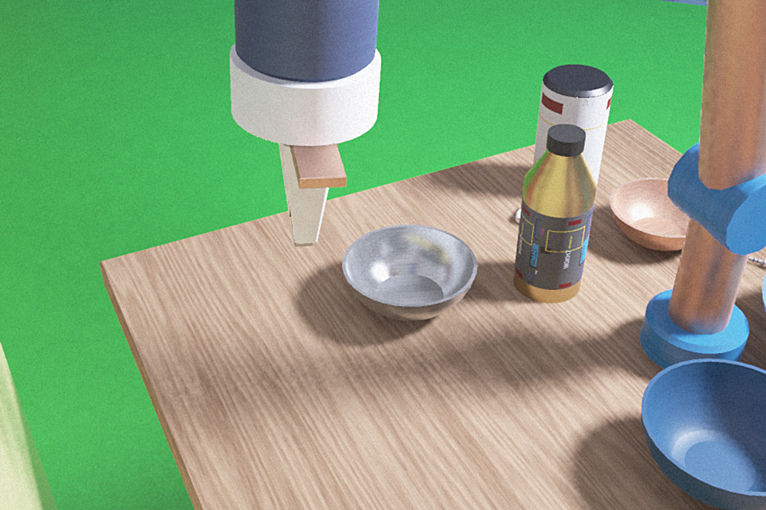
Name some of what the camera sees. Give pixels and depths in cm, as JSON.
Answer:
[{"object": "bottle", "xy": [555, 219], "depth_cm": 73.5}]

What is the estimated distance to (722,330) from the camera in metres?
0.70

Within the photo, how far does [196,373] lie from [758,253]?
0.52 m

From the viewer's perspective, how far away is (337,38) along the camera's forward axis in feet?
1.37

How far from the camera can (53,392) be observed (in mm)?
1929

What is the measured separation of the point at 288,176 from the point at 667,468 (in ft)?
1.05

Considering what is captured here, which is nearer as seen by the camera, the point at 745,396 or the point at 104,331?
the point at 745,396

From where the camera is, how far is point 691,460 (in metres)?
0.64

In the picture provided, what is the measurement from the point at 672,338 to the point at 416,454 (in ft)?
0.72

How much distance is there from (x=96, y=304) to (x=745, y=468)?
1.78m

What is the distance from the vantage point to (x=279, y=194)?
8.325 feet

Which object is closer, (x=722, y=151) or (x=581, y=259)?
(x=722, y=151)

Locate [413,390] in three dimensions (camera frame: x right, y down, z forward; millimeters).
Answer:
(24, 105, 704)

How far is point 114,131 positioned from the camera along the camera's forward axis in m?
2.82

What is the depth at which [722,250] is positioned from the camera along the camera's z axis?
2.146 ft

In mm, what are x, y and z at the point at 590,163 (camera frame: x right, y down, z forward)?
(202, -89, 888)

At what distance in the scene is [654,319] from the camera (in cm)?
71.7

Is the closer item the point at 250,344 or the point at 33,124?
the point at 250,344
